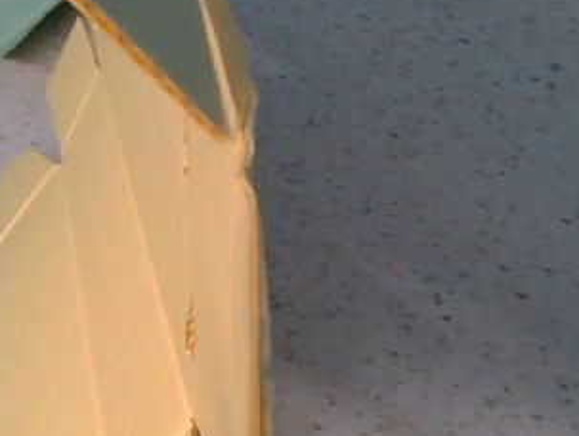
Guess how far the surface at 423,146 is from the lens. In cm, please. Roughly 30 cm
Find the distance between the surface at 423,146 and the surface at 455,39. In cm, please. Roughly 5 cm
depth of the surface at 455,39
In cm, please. Roughly 32 cm
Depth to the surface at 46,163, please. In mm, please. Roughly 324 mm
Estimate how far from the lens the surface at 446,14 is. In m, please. Roughly 0.32 m
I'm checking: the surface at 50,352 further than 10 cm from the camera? Yes
